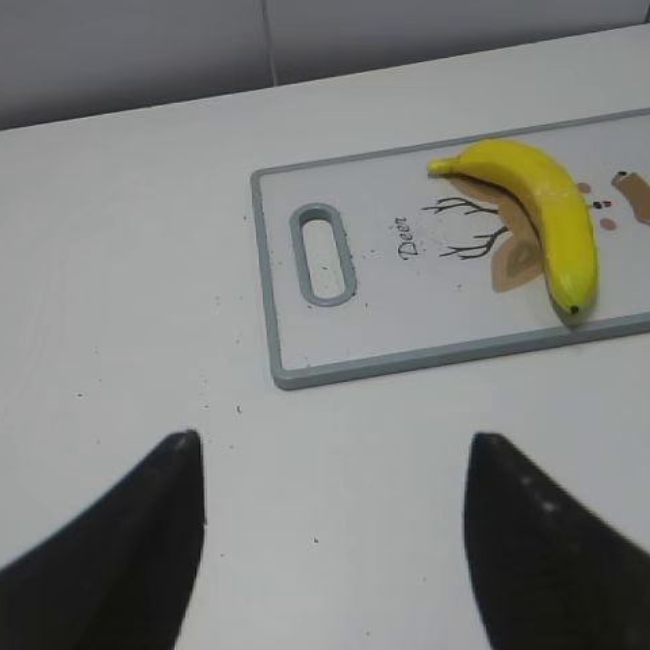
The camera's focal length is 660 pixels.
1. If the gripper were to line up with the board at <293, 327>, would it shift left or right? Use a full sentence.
From the hand's current position, the board at <293, 327> is to the left.
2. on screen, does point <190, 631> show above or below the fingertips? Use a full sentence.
Point <190, 631> appears below the fingertips in the frame.
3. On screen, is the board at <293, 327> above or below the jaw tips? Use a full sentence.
The board at <293, 327> appears above the jaw tips in the image.
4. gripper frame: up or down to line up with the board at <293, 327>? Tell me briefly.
Move down.
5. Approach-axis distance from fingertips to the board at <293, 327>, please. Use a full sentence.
The board at <293, 327> lies ahead of the gripper tips, along the gripper axis, by 0.306 m.
